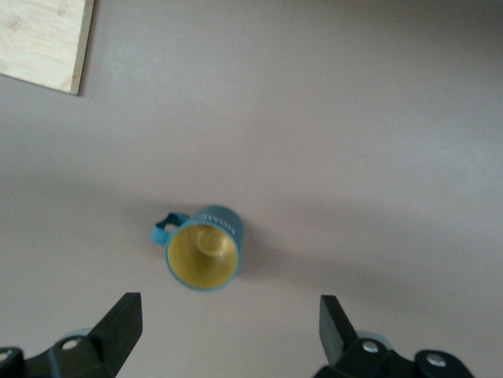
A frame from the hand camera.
[request] How far off is the board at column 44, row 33 from the hand's fingertips? Tell me briefly.
[reply] About 41.6 centimetres.
[request] Would moving the gripper 10 centimetres in its pointing direction leave it still before the cup? Answer yes or no.
[reply] Yes
[request] Left or right: where is the cup relative to the jaws? Tell me briefly.
[reply] Left, that's it.
